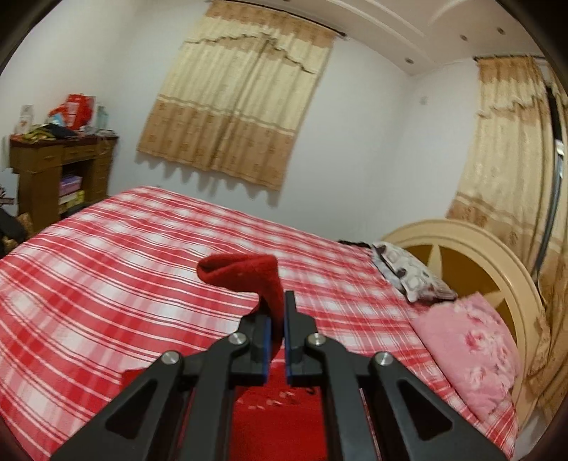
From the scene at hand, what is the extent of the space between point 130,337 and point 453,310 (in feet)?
3.471

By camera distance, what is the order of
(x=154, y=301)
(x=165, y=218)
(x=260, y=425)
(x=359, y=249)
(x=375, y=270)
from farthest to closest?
(x=359, y=249), (x=375, y=270), (x=165, y=218), (x=154, y=301), (x=260, y=425)

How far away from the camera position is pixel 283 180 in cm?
197.5

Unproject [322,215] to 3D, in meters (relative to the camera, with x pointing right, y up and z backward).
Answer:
(0.447, 0.264, -2.139)

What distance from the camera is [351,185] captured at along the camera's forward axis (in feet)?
6.733

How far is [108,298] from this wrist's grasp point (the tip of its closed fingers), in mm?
435

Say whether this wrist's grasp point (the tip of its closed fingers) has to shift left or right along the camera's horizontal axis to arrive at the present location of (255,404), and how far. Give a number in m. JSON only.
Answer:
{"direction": "left", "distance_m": 0.036}

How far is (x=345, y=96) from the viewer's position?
1702mm

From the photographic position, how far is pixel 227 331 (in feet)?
1.418

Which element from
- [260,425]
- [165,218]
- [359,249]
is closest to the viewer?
[260,425]

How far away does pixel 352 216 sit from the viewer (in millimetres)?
2177

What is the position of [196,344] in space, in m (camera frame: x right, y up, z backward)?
(-0.155, -0.199, -0.365)

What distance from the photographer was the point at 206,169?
1774mm

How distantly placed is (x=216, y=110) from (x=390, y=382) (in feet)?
6.728

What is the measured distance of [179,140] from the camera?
167.3cm

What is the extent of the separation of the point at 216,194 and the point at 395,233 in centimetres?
161.8

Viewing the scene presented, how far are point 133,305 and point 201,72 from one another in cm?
203.1

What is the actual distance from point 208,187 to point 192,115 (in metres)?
0.710

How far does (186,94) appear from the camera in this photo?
59.67 inches

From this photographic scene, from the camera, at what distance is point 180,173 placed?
6.029 feet

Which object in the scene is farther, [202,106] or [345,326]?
[202,106]

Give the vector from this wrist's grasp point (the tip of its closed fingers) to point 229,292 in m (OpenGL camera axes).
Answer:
(-0.127, -0.102, -0.430)

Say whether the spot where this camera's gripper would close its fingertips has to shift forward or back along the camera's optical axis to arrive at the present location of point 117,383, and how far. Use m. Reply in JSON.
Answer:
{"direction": "forward", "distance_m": 0.084}

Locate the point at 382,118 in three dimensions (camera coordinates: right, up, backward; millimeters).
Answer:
(1087, 1273, -1797)

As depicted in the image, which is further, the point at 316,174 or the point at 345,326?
the point at 316,174

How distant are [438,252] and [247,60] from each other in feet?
7.037

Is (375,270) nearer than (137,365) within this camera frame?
No
